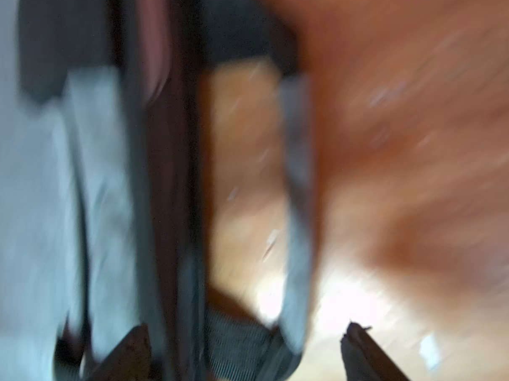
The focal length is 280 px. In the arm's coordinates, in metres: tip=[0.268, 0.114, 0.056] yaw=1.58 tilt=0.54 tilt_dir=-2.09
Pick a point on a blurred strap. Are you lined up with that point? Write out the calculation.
Blurred strap: pixel (297, 195)
Spot straight below the gripper: (294, 283)
Error right in the picture ≈ 0.000 m
Error up in the picture ≈ 0.040 m
Picture right, in the arm's axes = (cos(yaw), sin(yaw)) = (cos(1.58), sin(1.58)) = (-0.009, 1.000)
Picture up, in the arm's axes = (-sin(yaw), cos(yaw)) = (-1.000, -0.009)
Move = error right × picture right + error up × picture up = 0.000 × (-0.009, 1.000) + 0.040 × (-1.000, -0.009) = (-0.040, 0.000) m
New position = tip + move = (0.268, 0.114) + (-0.040, 0.000) = (0.228, 0.114) m
Length of the move = √((-0.040)² + 0.000²) = 0.040 m
Lined up (within 0.02 m)? 0.040 ≥ 0.02, so no
